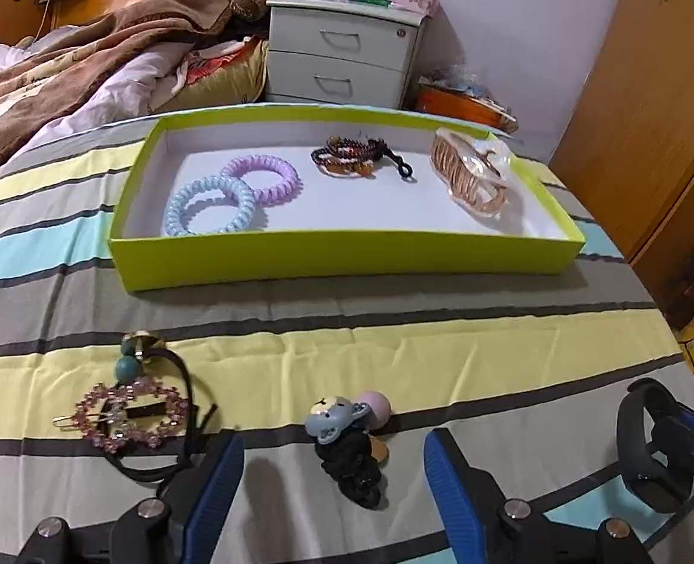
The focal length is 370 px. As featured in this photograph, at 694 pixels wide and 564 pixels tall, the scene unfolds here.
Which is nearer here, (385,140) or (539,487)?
(539,487)

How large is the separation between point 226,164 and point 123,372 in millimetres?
171

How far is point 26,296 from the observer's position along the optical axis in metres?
0.148

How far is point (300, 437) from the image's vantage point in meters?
0.129

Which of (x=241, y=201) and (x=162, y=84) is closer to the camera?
(x=241, y=201)

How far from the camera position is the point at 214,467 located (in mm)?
85

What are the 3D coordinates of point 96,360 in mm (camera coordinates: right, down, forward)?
(-111, 31, 133)

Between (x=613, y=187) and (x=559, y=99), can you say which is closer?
(x=613, y=187)

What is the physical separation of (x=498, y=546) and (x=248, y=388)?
0.361ft

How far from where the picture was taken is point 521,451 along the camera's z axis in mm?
139

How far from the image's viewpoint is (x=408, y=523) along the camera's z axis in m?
0.113

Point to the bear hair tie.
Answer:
(347,443)

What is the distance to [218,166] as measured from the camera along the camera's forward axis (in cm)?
24.2

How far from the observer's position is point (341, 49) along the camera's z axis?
2.748 ft

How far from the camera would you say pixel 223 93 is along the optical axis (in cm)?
80.8

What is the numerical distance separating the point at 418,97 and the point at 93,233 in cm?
117.9

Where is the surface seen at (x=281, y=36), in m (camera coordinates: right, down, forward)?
(-0.167, -0.681, 0.833)

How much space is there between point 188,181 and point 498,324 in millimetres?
212
